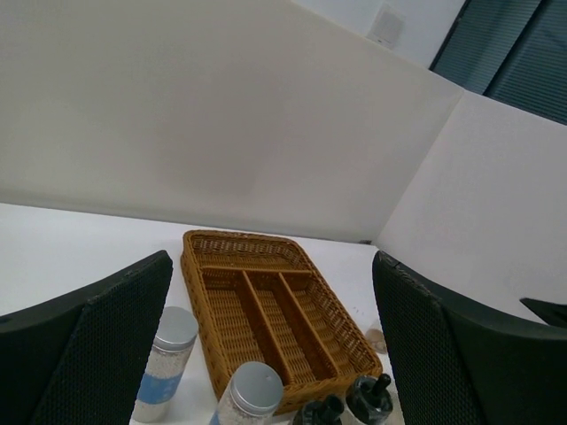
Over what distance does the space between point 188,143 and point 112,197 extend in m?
0.214

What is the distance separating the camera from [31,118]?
64.0 cm

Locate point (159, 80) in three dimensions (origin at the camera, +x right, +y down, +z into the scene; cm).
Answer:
(-24.6, -26.8, 68.3)

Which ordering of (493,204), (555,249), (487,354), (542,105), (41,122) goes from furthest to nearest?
(542,105) > (493,204) > (555,249) > (41,122) > (487,354)

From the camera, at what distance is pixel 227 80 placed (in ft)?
2.403

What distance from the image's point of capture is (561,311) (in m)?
0.481

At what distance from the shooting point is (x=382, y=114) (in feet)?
3.077

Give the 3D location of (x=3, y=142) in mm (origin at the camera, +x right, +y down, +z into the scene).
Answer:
(-525, -138, 646)

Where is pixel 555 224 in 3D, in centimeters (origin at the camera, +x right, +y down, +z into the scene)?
(62.2, 2.0, 78.5)

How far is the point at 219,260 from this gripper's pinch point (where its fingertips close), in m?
0.638

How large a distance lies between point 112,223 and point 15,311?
0.285 metres

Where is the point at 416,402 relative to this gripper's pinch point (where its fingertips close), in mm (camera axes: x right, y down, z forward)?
(43, 36, -53)

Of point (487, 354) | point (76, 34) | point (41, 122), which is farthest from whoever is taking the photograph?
point (41, 122)

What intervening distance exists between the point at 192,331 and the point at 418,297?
0.351 m

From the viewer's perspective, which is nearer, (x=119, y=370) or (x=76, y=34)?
(x=119, y=370)

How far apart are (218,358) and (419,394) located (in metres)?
0.441

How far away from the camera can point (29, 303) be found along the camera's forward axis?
51.3cm

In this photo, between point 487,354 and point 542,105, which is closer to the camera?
point 487,354

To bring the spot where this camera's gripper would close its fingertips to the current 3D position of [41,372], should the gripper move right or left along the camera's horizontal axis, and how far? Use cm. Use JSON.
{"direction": "left", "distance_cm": 4.3}

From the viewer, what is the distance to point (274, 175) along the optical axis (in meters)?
0.922

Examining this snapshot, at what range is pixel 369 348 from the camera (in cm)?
62.8

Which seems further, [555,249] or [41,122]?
[555,249]

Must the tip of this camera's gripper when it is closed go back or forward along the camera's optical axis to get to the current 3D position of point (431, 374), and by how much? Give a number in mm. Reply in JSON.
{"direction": "back", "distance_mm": 63}

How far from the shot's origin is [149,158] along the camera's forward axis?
770 millimetres

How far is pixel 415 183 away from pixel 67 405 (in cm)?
116.1

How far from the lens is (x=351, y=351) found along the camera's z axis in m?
0.656

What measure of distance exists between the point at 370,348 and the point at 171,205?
560mm
